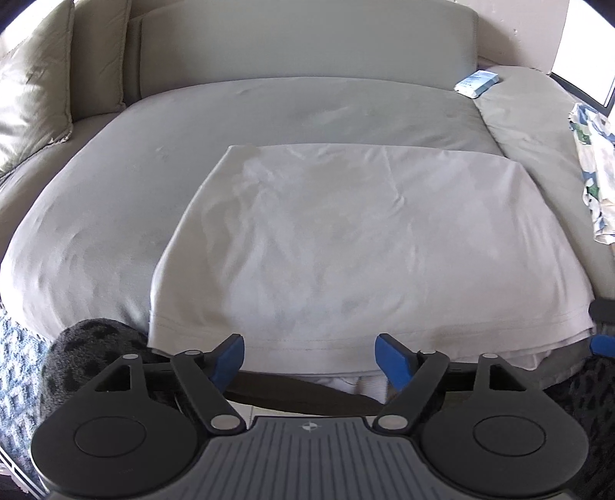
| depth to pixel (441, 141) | 36.4 cm. |
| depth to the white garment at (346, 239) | 24.0 cm. |
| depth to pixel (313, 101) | 43.8 cm. |
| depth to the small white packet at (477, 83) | 46.0 cm. |
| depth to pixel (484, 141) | 37.9 cm. |
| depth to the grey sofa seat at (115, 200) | 29.0 cm. |
